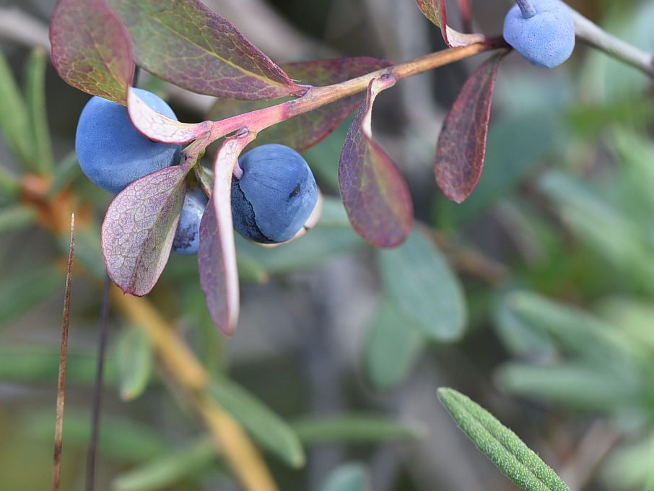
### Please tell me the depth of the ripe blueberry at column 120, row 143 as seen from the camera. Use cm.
approximately 10.1 centimeters

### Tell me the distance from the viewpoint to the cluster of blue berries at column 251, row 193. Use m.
approximately 0.101 meters

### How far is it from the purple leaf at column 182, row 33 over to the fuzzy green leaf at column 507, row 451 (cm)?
approximately 4.6 centimeters

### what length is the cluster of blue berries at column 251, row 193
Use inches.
approximately 0.8 inches

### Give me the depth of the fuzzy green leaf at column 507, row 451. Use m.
approximately 0.105 meters

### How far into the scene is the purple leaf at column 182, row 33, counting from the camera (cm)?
approximately 10.3 centimeters

